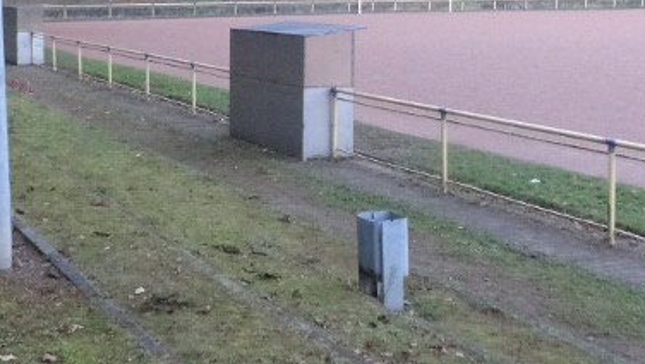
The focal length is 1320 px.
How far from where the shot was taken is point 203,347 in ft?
25.4

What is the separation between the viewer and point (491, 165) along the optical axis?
16.8 m

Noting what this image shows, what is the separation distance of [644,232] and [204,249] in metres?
4.29

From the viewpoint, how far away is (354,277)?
33.8 ft

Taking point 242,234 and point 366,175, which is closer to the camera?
point 242,234

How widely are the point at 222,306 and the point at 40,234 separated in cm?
277

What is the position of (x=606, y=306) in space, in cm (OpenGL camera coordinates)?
(213, -93, -981)

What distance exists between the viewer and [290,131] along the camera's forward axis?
56.2ft

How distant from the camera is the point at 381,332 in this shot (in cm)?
853

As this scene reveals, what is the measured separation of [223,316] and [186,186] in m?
6.14

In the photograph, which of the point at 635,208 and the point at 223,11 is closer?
the point at 635,208

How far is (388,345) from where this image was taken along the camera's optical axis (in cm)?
820

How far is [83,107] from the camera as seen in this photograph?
22.6 meters

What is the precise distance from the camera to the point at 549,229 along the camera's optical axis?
1278 cm

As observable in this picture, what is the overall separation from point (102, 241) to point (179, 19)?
51.9 m

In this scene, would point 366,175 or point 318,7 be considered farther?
point 318,7

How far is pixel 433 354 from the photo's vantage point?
8.09 m

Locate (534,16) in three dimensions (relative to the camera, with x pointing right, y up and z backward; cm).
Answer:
(1007, 785, -6271)

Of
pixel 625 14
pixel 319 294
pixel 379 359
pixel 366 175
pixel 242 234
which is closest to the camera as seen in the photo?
pixel 379 359

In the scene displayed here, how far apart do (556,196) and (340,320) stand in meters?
6.09

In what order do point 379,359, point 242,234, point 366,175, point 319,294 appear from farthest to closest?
point 366,175, point 242,234, point 319,294, point 379,359

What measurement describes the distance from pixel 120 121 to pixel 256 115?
355 cm

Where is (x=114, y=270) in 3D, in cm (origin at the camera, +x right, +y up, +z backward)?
(-154, -66, -974)
